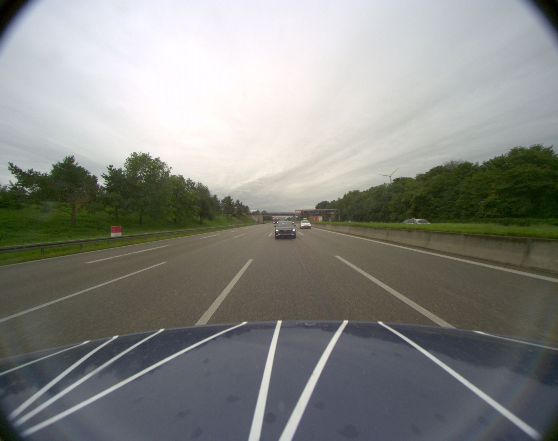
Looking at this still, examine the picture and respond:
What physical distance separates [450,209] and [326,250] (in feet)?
159

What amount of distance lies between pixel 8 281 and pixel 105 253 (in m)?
6.05

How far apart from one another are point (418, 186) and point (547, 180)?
31612 mm

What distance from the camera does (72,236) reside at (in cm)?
2089

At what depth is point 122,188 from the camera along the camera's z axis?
3356 centimetres

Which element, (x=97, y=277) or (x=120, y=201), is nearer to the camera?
(x=97, y=277)

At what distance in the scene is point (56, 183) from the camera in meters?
22.2

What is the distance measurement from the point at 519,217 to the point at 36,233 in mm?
64489

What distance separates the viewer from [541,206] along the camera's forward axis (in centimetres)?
3075

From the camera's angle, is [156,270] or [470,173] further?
[470,173]

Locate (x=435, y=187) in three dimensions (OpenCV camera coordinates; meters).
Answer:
(37.91, -8.66, 47.89)

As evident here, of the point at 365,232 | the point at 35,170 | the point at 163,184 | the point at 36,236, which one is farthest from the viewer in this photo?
the point at 163,184

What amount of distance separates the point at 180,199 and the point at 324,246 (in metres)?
44.3

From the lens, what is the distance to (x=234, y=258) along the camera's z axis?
9122 mm

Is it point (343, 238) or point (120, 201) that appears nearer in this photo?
point (343, 238)

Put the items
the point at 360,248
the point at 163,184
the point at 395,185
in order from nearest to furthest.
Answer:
the point at 360,248
the point at 163,184
the point at 395,185

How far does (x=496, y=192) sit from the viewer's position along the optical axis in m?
34.0

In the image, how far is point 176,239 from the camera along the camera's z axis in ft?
68.4

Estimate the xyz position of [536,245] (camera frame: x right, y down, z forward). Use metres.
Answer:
(6.76, 0.60, 5.16)

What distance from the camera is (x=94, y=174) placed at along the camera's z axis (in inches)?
1942

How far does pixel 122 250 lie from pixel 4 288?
8.23 m

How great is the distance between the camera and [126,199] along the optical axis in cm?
3063

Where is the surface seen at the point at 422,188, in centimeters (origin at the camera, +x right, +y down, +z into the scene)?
(3672, -885, 5063)
